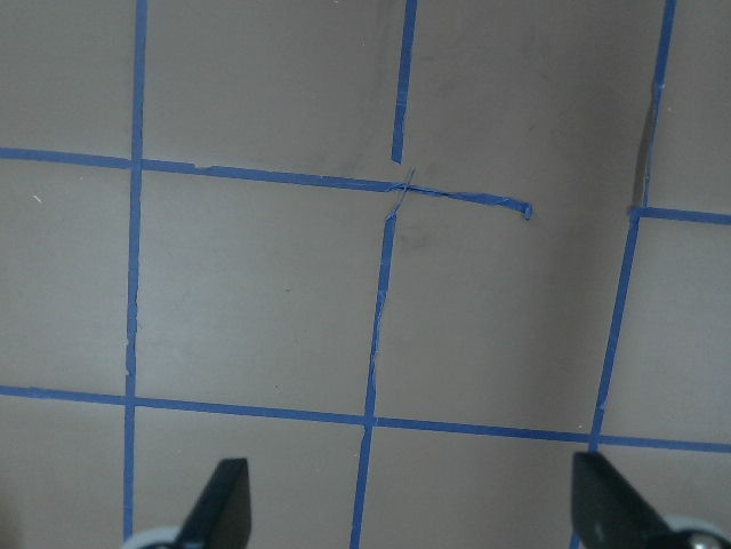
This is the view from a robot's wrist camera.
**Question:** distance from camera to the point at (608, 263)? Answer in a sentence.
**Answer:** The point at (608, 263) lies at roughly 523mm from the camera.

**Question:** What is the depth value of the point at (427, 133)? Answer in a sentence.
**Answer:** The z-distance from the camera to the point at (427, 133) is 499mm.

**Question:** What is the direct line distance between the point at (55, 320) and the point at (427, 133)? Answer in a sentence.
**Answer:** The 3D distance between the point at (55, 320) and the point at (427, 133) comes to 409mm.

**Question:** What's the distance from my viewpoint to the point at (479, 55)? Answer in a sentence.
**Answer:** From where the picture was taken, the point at (479, 55) is about 488mm away.

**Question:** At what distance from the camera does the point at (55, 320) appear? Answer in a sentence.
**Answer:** The photo places the point at (55, 320) at a depth of 525mm.

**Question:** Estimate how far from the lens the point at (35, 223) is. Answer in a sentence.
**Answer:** Measured from the camera, the point at (35, 223) is 508mm away.

